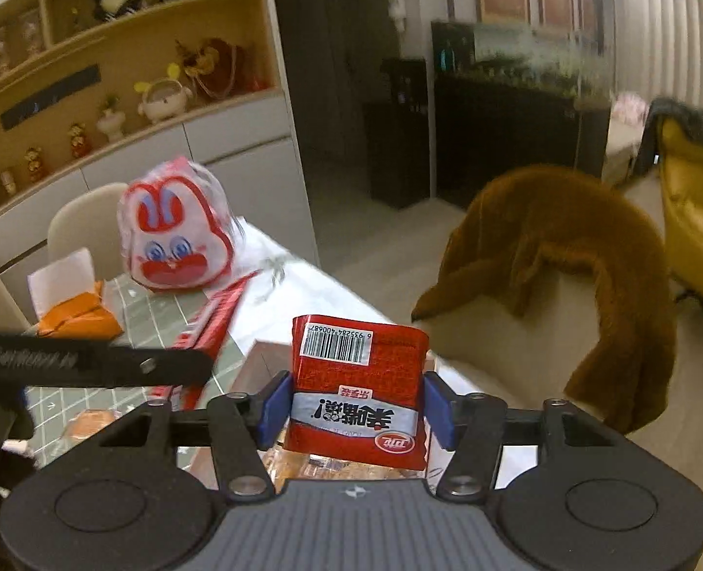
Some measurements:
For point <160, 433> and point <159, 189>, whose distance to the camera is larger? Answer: Point <159, 189>, I'd say.
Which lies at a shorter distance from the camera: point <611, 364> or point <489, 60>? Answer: Should be point <611, 364>.
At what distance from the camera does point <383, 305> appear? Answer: Estimated at 1728mm.
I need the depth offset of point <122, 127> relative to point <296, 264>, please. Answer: The gap is 602mm.
